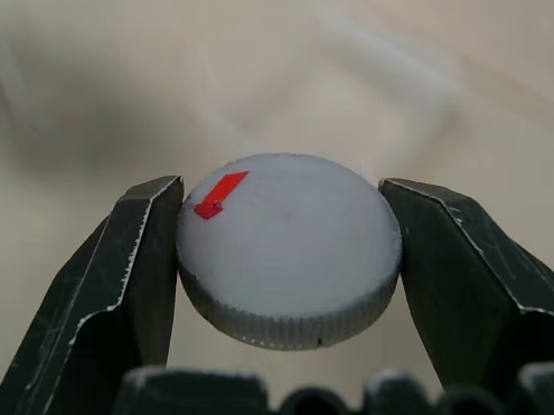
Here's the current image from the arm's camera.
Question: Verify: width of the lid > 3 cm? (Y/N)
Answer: Y

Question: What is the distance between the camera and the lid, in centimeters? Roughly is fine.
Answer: 8

